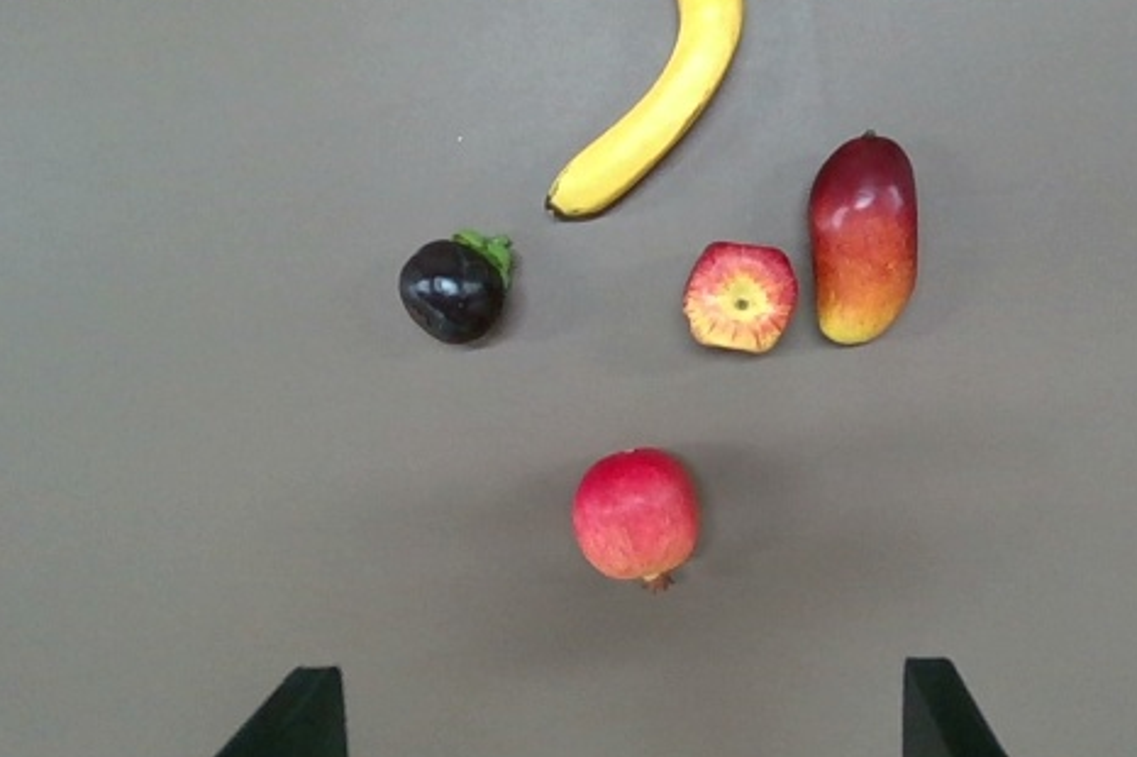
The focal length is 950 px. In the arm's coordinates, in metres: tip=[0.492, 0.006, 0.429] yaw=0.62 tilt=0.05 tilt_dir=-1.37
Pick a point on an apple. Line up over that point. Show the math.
Apple: at (740, 299)
Spot straight below the gripper: (688, 333)
Gap right in the image ≈ 0.031 m
Gap up in the image ≈ 0.028 m
Image right, in the arm's axes = (cos(yaw), sin(yaw)) = (cos(0.62), sin(0.62)) = (0.814, 0.581)
Image up, in the arm's axes = (-sin(yaw), cos(yaw)) = (-0.581, 0.814)
Move = gap right × image right + gap up × image up = 0.031 × (0.814, 0.581) + 0.028 × (-0.581, 0.814) = (0.009, 0.041) m
New position = tip + move = (0.492, 0.006) + (0.009, 0.041) = (0.501, 0.047) m
Length of the move = √(0.009² + 0.041²) = 0.042 m
Lined up already (within 0.02 m)? 0.042 ≥ 0.02, so no
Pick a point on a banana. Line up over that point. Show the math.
Banana: at (672, 76)
Spot straight below the gripper: (688, 333)
Gap right in the image ≈ -0.006 m
Gap up in the image ≈ 0.154 m
Image right, in the arm's axes = (cos(yaw), sin(yaw)) = (cos(0.62), sin(0.62)) = (0.814, 0.581)
Image up, in the arm's axes = (-sin(yaw), cos(yaw)) = (-0.581, 0.814)
Move = gap right × image right + gap up × image up = -0.006 × (0.814, 0.581) + 0.154 × (-0.581, 0.814) = (-0.094, 0.122) m
New position = tip + move = (0.492, 0.006) + (-0.094, 0.122) = (0.398, 0.128) m
Length of the move = √((-0.094)² + 0.122²) = 0.154 m
Lined up already (within 0.02 m)? 0.154 ≥ 0.02, so no
